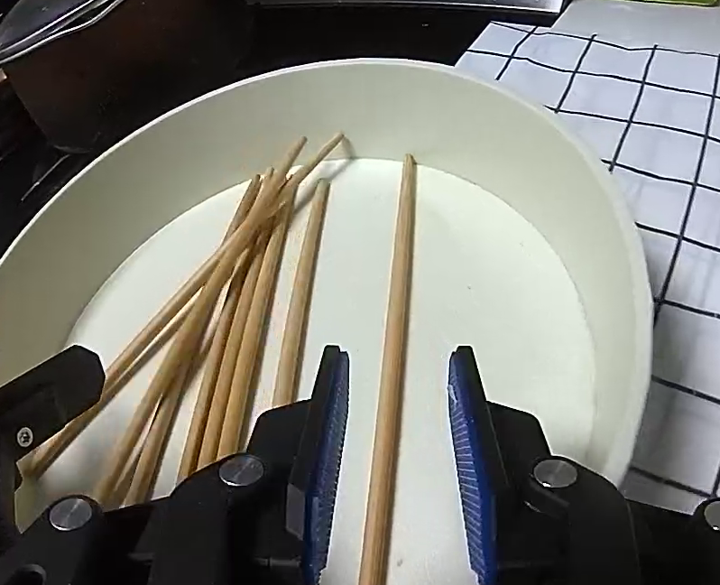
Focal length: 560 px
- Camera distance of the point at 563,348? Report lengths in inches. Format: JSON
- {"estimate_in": 7.6}
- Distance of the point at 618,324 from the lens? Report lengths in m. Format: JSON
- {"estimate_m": 0.150}
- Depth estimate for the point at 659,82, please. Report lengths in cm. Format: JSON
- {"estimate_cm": 29.0}
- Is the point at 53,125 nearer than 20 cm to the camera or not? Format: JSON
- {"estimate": false}
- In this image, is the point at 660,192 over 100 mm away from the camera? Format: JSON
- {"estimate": true}
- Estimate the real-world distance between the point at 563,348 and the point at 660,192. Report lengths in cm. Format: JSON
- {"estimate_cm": 11.9}
